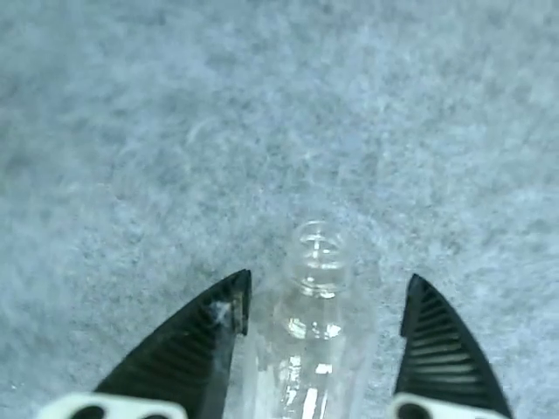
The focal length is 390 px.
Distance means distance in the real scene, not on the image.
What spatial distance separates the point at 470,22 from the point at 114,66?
0.097 m

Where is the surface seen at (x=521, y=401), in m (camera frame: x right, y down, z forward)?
(0.094, 0.078, 0.159)

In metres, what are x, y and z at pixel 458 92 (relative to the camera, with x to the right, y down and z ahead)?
(0.047, -0.033, 0.110)

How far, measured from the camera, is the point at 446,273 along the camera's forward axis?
13.6 centimetres

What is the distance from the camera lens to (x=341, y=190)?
125 millimetres

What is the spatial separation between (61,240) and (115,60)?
0.219 feet

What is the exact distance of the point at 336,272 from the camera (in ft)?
0.451

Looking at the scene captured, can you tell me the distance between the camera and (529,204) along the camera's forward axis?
0.406ft

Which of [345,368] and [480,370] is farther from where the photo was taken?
[345,368]

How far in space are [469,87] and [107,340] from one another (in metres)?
0.157

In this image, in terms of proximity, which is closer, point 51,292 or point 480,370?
point 480,370

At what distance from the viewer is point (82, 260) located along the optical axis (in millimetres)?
142

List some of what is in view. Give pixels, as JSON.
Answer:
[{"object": "clear bottle", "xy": [319, 301]}]

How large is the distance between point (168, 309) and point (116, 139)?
6.6cm

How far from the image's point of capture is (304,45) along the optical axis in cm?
10.7

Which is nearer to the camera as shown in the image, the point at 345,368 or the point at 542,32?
the point at 542,32

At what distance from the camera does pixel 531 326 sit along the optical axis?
0.144 meters

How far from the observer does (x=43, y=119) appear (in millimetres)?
120
